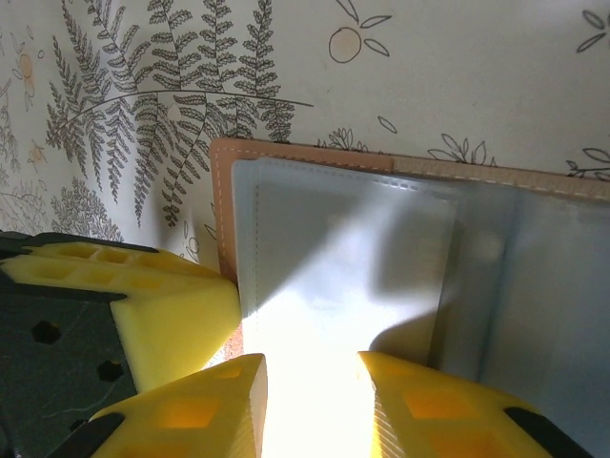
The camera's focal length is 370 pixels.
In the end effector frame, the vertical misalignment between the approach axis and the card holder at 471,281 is three centimetres up.
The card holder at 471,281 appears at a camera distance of eight centimetres.
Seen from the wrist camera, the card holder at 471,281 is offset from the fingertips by three centimetres to the right.
